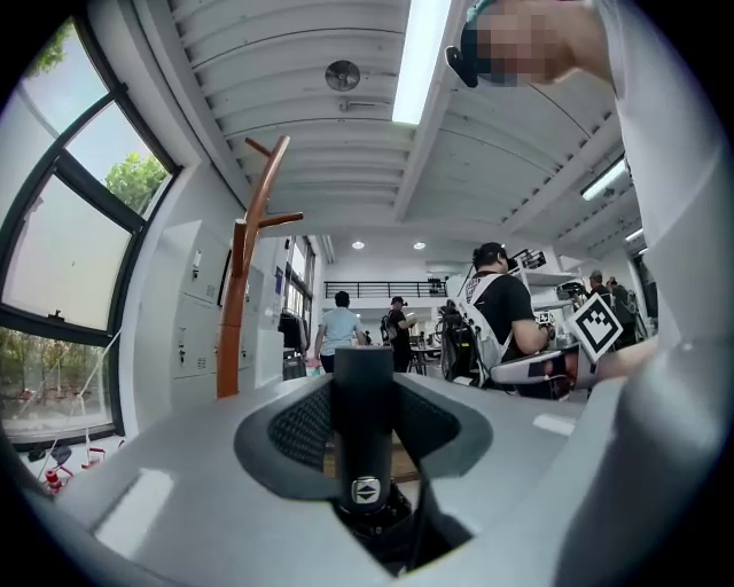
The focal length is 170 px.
Prompt: From the viewpoint of this shot, is the surface at (x=411, y=213) under 1 m away? (Y/N)
Response: N

Prompt: Calculate the distance from the surface at (x=281, y=253) to the surface at (x=424, y=193).
Response: 2.67 m

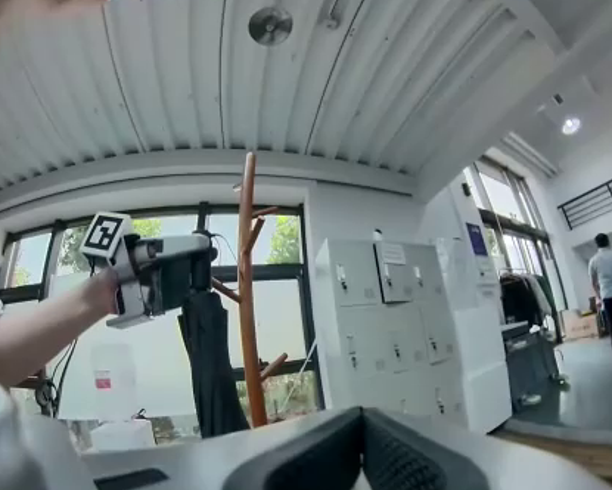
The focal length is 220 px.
Prompt: From the viewpoint of this shot, is the surface at (x=286, y=185) under 4.7 m away? (Y/N)
Response: Y

Prompt: Calculate the distance from the umbrella seen at (x=204, y=362) to the surface at (x=286, y=185).
Response: 1.95 m

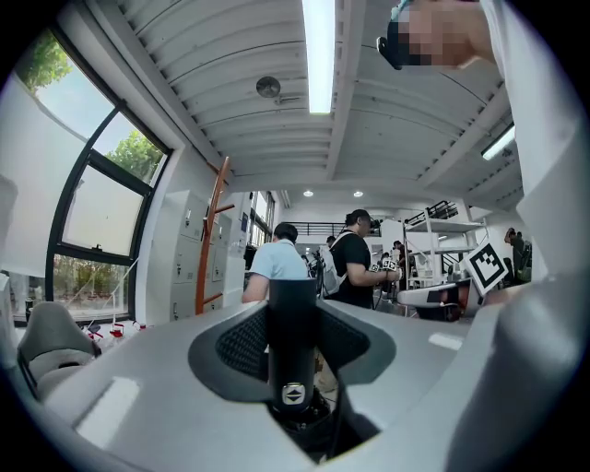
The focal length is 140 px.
Prompt: From the viewpoint of this shot, is the surface at (x=387, y=117) under 0.6 m away? (Y/N)
Response: N

Prompt: Calculate the distance from the surface at (x=387, y=117) to the surface at (x=296, y=137).
Response: 1.23 m

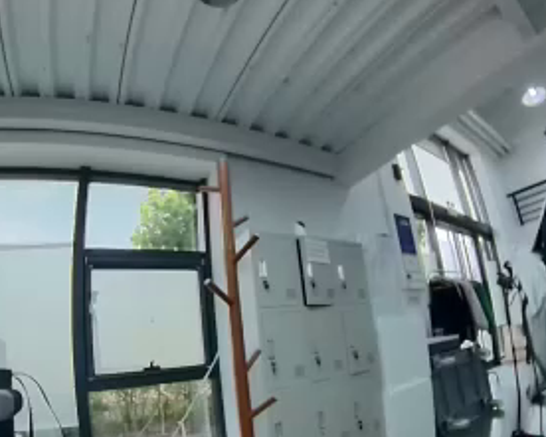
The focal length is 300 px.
Prompt: From the viewpoint of this shot, is the coat rack seen at (x=230, y=305) under 1 m away? (Y/N)
Response: Y

Prompt: Calculate the distance from the coat rack seen at (x=230, y=305) to the surface at (x=357, y=149).
Response: 2.41 m

